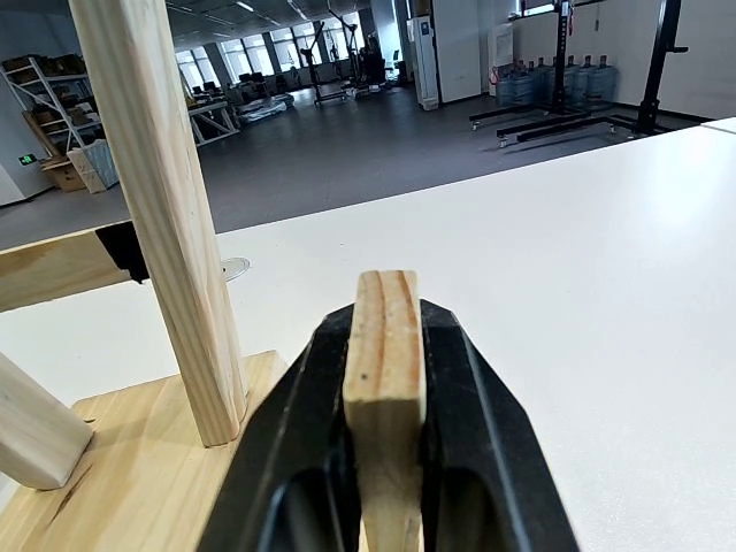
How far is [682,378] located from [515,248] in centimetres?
17.1

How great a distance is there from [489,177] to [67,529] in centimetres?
52.3

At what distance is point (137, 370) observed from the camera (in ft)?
0.977

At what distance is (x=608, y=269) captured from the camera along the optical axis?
0.930ft

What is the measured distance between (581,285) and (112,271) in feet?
0.985

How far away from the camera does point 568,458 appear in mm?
174

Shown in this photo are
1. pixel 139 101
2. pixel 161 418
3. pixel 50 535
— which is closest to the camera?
pixel 139 101

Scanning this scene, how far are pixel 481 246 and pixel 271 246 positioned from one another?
10.34 inches

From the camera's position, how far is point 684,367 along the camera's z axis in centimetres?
20.2

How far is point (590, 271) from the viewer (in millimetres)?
287

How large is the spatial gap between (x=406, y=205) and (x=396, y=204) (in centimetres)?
1.8

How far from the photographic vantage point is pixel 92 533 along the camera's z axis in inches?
6.31

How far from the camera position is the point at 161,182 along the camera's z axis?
128 mm

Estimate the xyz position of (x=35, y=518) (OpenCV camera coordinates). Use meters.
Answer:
(-0.175, 0.113, 0.171)

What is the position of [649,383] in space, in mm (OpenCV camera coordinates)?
(151, 52, 198)

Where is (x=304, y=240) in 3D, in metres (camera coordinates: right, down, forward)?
(-0.100, -0.066, 0.445)

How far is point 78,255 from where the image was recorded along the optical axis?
15.0 cm

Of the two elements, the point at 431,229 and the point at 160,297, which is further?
the point at 431,229

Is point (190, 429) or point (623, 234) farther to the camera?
point (623, 234)

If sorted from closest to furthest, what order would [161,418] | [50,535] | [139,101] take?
[139,101] → [50,535] → [161,418]

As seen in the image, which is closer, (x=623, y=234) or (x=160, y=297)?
(x=160, y=297)

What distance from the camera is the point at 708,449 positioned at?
164 millimetres

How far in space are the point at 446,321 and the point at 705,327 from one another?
0.241m
